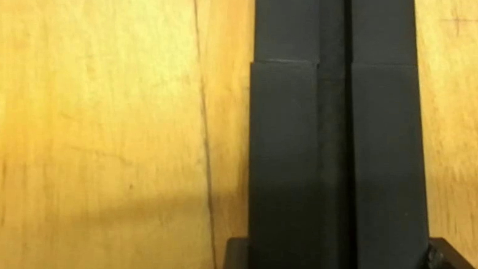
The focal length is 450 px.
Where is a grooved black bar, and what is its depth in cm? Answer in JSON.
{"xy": [391, 223], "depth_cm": 15.8}
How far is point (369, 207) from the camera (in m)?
0.16
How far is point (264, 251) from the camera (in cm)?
15.5
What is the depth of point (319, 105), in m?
0.17
